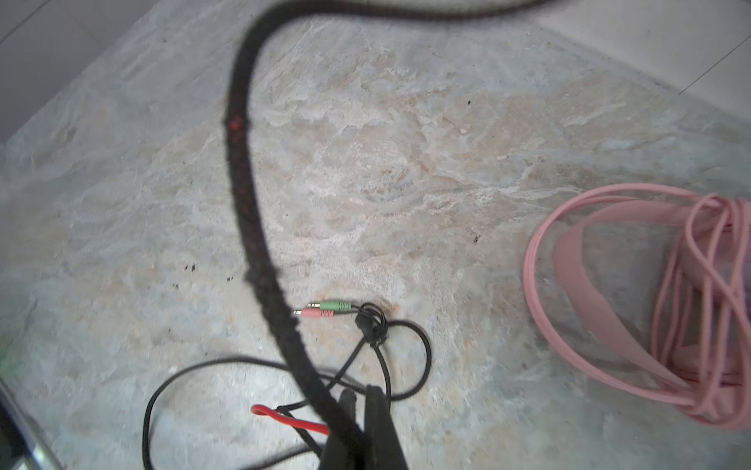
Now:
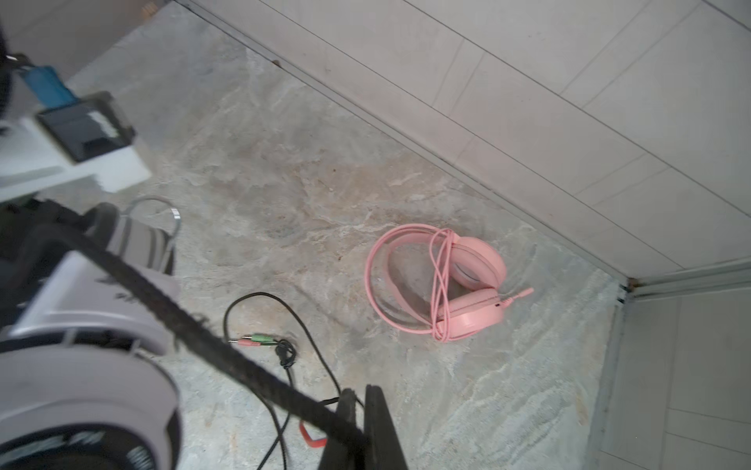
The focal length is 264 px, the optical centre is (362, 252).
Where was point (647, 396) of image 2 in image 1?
out of view
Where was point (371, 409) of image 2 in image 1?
on the gripper
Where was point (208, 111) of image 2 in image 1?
[296, 31]
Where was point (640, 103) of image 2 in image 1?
out of view
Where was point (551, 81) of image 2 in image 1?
out of view
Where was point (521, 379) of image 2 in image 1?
out of view
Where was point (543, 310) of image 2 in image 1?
out of view
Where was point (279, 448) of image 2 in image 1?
out of view
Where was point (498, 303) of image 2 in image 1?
out of view
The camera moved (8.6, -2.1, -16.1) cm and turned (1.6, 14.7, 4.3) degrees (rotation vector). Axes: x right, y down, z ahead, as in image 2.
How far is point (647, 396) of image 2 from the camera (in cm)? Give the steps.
In image 1: out of view, so can't triangulate
Estimated depth ~ 46.5 cm
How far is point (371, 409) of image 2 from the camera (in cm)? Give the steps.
In image 1: it moves with the camera, so can't triangulate
Estimated depth ~ 8.0 cm
